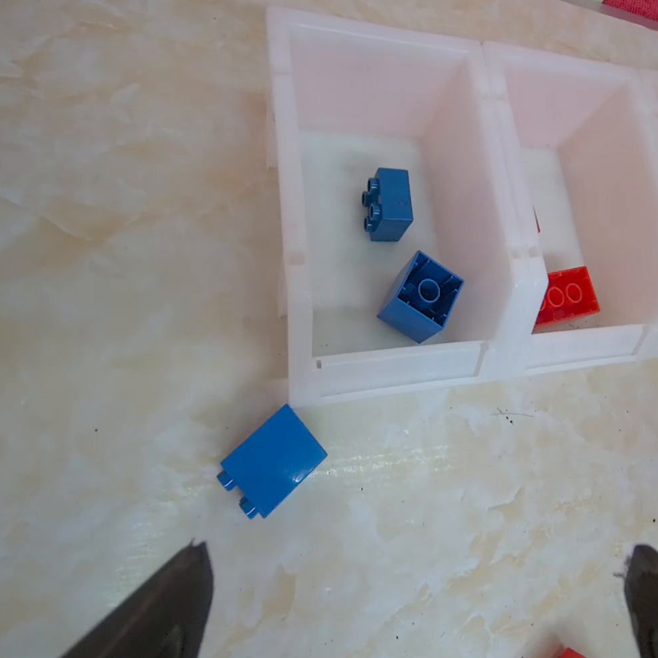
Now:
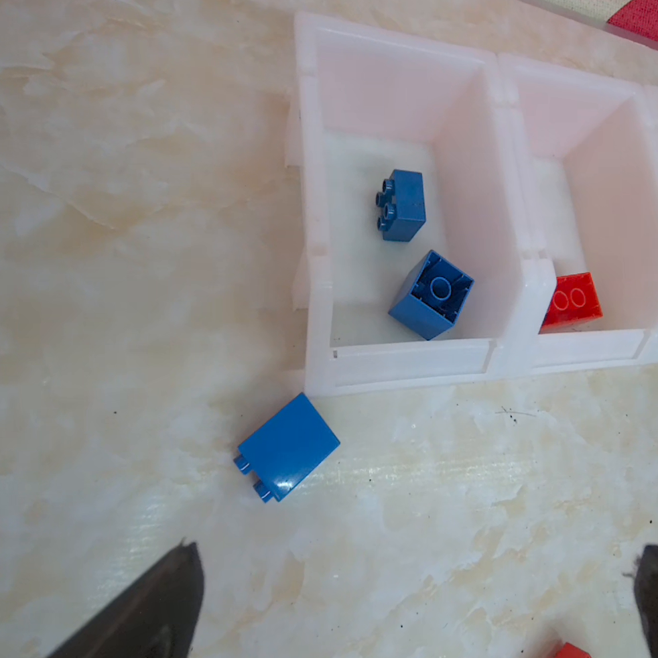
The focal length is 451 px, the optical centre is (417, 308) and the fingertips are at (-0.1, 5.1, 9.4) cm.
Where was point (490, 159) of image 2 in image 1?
[477, 154]
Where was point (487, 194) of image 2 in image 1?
[475, 191]
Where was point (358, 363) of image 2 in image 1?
[344, 372]
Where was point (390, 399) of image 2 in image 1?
[381, 405]
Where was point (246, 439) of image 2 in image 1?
[231, 454]
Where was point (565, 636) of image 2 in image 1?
[566, 641]
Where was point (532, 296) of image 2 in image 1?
[523, 296]
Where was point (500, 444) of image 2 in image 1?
[496, 447]
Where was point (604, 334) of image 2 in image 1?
[602, 330]
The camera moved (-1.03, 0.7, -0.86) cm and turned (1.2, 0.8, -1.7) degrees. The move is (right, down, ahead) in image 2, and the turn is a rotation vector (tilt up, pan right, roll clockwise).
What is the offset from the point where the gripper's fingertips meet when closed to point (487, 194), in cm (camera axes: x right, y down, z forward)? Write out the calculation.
Match in image 1: (475, 191)
Lens distortion: small
Corrected for the turn = (475, 191) rotated by (-1.2, -0.8, 1.7) degrees = (472, 203)
Shift in x = 472 − 487 = -15 px
Pixels from centre = 472 − 417 = 55 px
Depth = (focal length × move right − pixels from centre × move ahead) ÷ shift = (451 × (-1.03) − 55 × (-0.86)) ÷ (-15) = (-464.53 − (-47.3)) ÷ (-15) = -417.23 ÷ (-15) = 27.8 cm
Right of the camera ≈ 4.3 cm
Down from the camera ≈ -6.6 cm
From the fingertips = (right, down, depth) − fingertips = (4.3, -6.6, 27.8) − (-0.1, 5.1, 9.4) = (4.4, -11.7, 18.4) cm
Between the fingers? no
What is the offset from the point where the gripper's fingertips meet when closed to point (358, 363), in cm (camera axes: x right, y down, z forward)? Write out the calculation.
Match in image 1: (344, 372)
Lens distortion: small
Corrected for the turn = (344, 372) rotated by (-1.2, -0.8, 1.7) degrees = (335, 380)
Shift in x = 335 − 358 = -23 px
Pixels from centre = 335 − 417 = -82 px
Depth = (focal length × move right − pixels from centre × move ahead) ÷ shift = (451 × (-1.03) − (-82) × (-0.86)) ÷ (-23) = (-464.53 − 70.52) ÷ (-23) = -535.05 ÷ (-23) = 23.3 cm
Right of the camera ≈ -3.0 cm
Down from the camera ≈ 2.6 cm
From the fingertips = (right, down, depth) − fingertips = (-3.0, 2.6, 23.3) − (-0.1, 5.1, 9.4) = (-2.9, -2.5, 13.9) cm
Between the fingers? no
